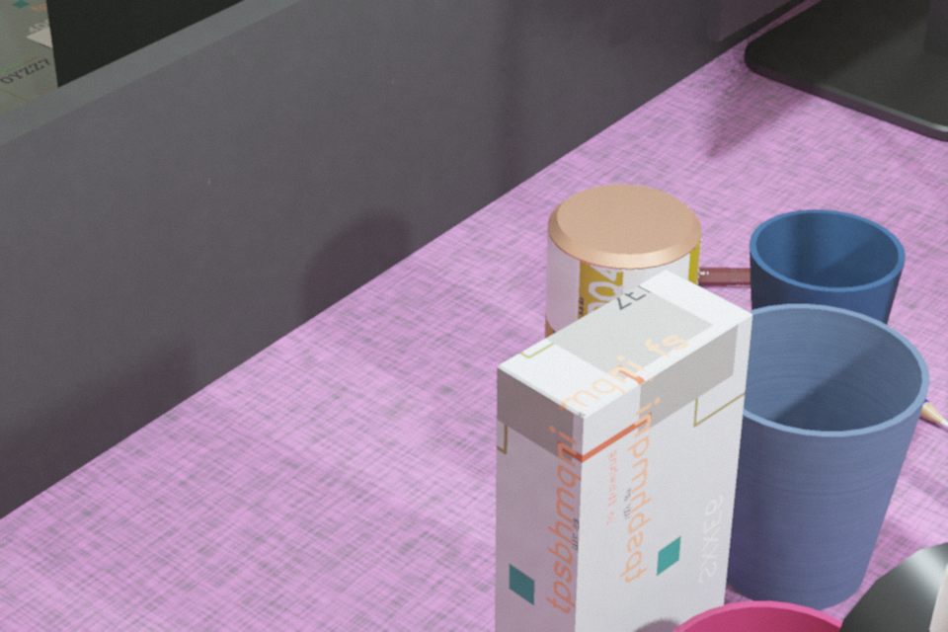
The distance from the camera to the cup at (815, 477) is 73.5 centimetres.
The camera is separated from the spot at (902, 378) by 77.4 centimetres.
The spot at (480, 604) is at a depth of 79.2 centimetres.
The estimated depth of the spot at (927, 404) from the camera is 89.3 centimetres.
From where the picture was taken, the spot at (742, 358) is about 66.8 centimetres away.
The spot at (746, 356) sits 67.0 centimetres from the camera.
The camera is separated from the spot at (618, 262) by 78.9 centimetres.
